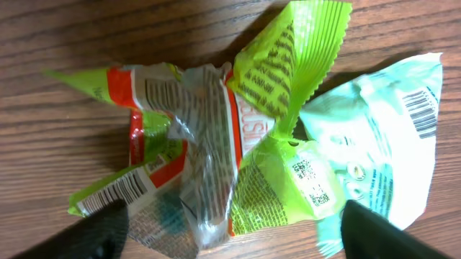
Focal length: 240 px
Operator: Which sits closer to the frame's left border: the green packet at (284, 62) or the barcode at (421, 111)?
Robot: the green packet
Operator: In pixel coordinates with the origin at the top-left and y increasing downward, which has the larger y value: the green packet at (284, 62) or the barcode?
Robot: the barcode
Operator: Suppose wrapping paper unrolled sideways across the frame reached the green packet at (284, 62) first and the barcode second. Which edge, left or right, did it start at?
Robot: left
